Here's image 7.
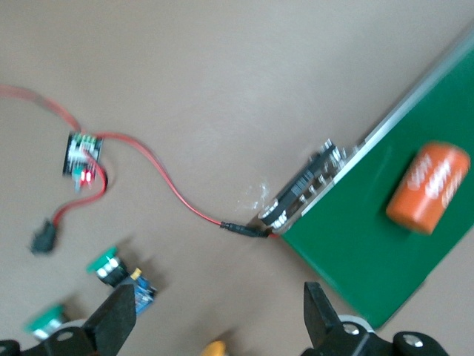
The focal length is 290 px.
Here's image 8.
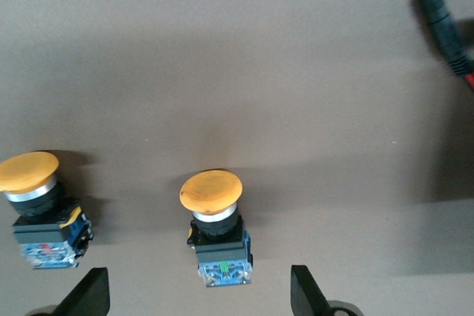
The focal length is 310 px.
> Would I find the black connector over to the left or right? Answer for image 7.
left
